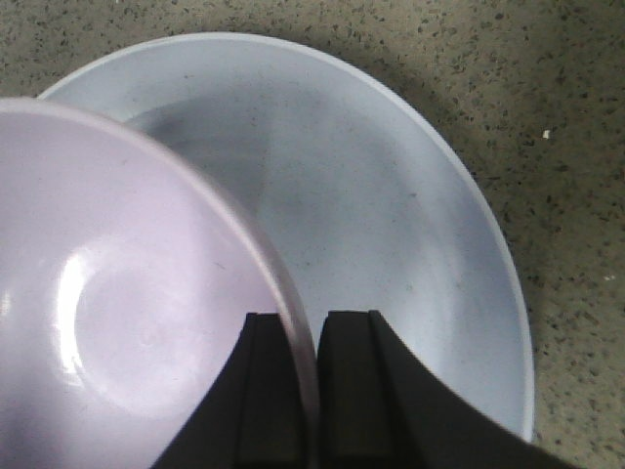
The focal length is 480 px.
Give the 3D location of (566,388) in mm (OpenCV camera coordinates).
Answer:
(86, 57, 164)

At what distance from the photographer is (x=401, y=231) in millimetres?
174

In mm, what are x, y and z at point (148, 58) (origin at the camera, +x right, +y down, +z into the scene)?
(-61, -61, 185)

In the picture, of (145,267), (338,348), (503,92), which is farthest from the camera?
(503,92)

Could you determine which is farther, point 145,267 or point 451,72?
point 451,72

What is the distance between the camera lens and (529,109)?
177 mm

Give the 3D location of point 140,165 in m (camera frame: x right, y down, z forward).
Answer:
(-0.045, -0.014, 0.129)

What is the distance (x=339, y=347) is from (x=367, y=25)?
0.141m

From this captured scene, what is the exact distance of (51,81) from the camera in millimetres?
223

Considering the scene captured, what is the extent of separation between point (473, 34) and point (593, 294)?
0.103 metres

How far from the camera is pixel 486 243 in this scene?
15.6 centimetres

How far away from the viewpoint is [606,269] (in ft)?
0.542

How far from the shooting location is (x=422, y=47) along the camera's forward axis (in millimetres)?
189

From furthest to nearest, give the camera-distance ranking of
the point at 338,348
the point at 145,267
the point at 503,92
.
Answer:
the point at 503,92 → the point at 145,267 → the point at 338,348

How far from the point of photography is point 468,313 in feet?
0.532

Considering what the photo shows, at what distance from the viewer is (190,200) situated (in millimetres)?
134

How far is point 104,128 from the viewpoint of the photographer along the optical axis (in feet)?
0.370

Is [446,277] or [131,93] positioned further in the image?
[131,93]

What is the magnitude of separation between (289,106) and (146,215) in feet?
0.224

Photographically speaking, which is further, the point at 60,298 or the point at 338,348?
the point at 60,298

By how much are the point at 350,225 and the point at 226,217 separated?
8.5 centimetres

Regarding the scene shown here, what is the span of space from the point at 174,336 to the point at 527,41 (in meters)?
0.163

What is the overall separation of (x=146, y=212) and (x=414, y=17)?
0.417ft
